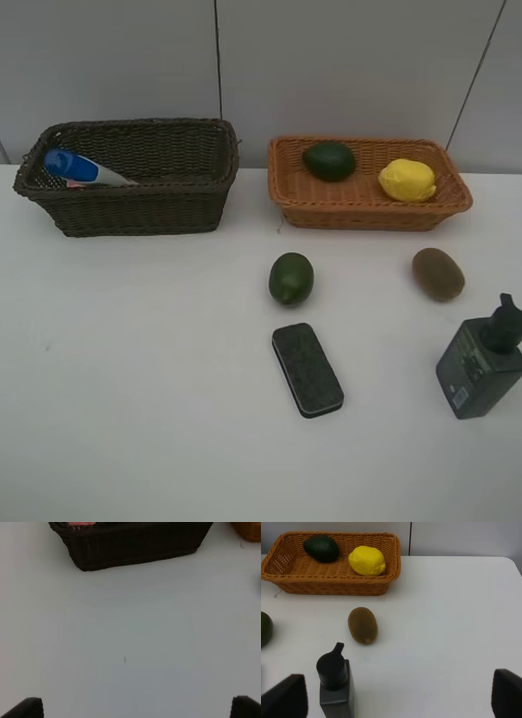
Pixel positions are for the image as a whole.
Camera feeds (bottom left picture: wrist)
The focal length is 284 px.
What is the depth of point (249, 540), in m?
0.579
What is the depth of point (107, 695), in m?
0.379
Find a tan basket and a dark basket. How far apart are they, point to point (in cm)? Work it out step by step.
Tan basket: pixel (256, 531), depth ≈ 55.7 cm
Dark basket: pixel (132, 543), depth ≈ 47.4 cm
Difference in the image plane ≈ 24.6 cm
Depth difference = 55.7 - 47.4 = 8.3 cm
Straight-line distance = √(difference in the image plane² + depth difference²) = √(24.6² + 8.3²) = 26.0 cm
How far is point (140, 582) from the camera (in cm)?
50.2
